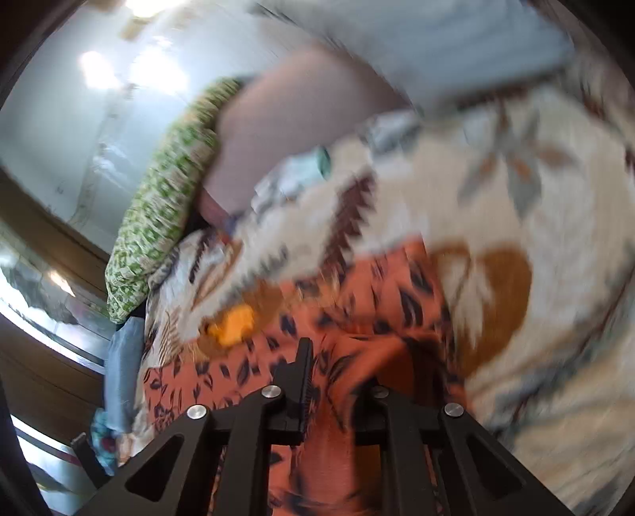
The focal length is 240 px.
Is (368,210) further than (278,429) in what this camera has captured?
Yes

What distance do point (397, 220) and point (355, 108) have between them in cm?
24.5

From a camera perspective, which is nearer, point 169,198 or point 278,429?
point 278,429

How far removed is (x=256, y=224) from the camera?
0.421 m

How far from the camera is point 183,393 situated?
10.49 inches

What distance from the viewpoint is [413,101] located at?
238mm

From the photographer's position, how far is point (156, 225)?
1.438 ft

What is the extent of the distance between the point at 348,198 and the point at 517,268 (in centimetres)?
21.2

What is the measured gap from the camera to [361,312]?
196 millimetres

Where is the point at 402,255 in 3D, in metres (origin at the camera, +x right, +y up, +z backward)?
(0.062, 0.018, -0.182)

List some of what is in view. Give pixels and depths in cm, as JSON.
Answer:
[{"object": "orange garment", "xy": [357, 310], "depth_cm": 20.0}]

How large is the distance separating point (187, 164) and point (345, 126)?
0.299m

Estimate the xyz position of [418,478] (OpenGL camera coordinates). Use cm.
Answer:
(2.3, -4.8, -4.1)

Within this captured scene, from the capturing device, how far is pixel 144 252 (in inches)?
18.43

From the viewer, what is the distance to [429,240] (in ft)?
0.659

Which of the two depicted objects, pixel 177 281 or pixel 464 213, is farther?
pixel 177 281

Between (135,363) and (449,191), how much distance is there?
2.369 ft

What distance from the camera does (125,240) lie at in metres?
0.480
